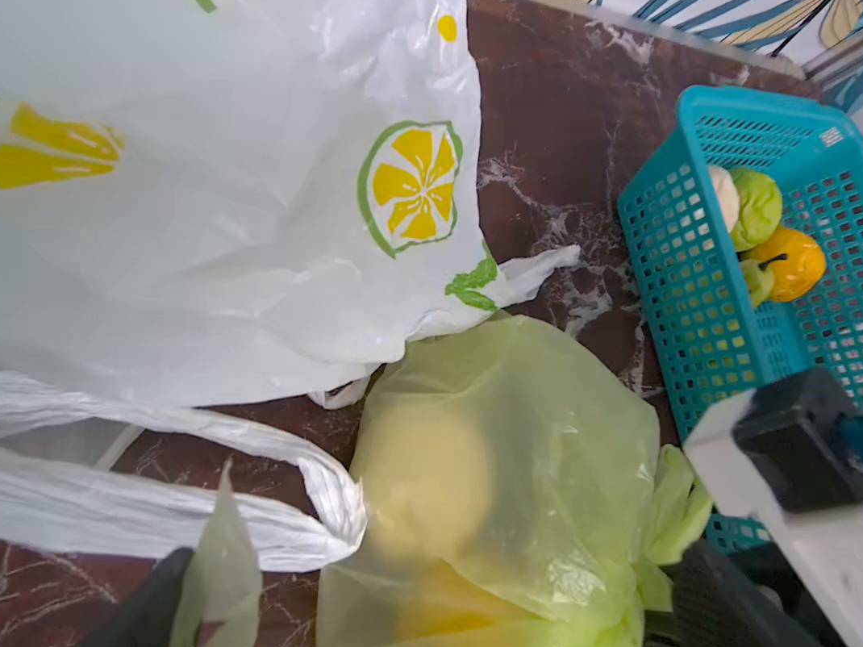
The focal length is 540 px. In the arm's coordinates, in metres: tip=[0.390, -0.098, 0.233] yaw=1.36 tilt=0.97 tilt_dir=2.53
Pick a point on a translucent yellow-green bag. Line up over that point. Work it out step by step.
Translucent yellow-green bag: pixel (481, 613)
Where the gripper would land: (249, 527)
Gap right in the picture ~ 0.088 m
Gap up in the picture ~ -0.031 m
Picture right, in the arm's axes = (cos(yaw), sin(yaw)) = (cos(1.36), sin(1.36)) = (0.209, 0.978)
Picture up, in the arm's axes = (-sin(yaw), cos(yaw)) = (-0.978, 0.209)
Move = gap right * picture right + gap up * picture up = 0.088 * (0.209, 0.978) + (-0.031) * (-0.978, 0.209) = (0.049, 0.080) m
Goal = tip + move = (0.390, -0.098) + (0.049, 0.080) = (0.439, -0.018) m
Length of the move = sqrt(0.049**2 + 0.080**2) = 0.094 m
Lined up before the move (within 0.02 m)? 0.094 >= 0.02, so no
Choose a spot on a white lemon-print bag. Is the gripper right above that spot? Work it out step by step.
White lemon-print bag: pixel (256, 98)
Where the gripper would land: (249, 527)
Gap right in the picture ~ -0.028 m
Gap up in the picture ~ 0.156 m
Picture right, in the arm's axes = (cos(yaw), sin(yaw)) = (cos(1.36), sin(1.36)) = (0.209, 0.978)
Picture up, in the arm's axes = (-sin(yaw), cos(yaw)) = (-0.978, 0.209)
Move = gap right * picture right + gap up * picture up = -0.028 * (0.209, 0.978) + 0.156 * (-0.978, 0.209) = (-0.158, 0.005) m
Goal = tip + move = (0.390, -0.098) + (-0.158, 0.005) = (0.232, -0.093) m
Length of the move = sqrt((-0.158)**2 + 0.005**2) = 0.158 m
Lined up (within 0.02 m)? 0.158 >= 0.02, so no
